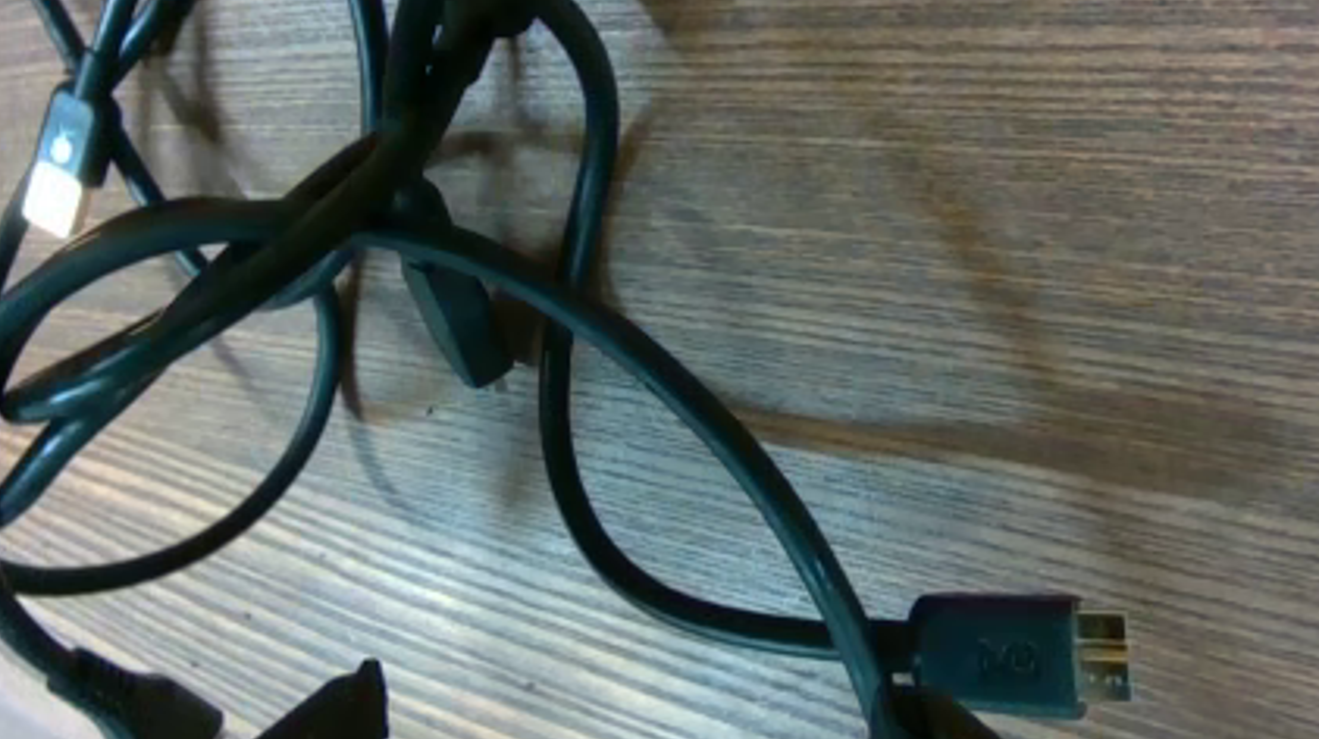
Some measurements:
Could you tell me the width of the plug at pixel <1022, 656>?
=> Approx. 1.4 cm
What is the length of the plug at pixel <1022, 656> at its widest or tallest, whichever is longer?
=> Approx. 2.6 cm
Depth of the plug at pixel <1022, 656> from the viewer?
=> Approx. 12.5 cm
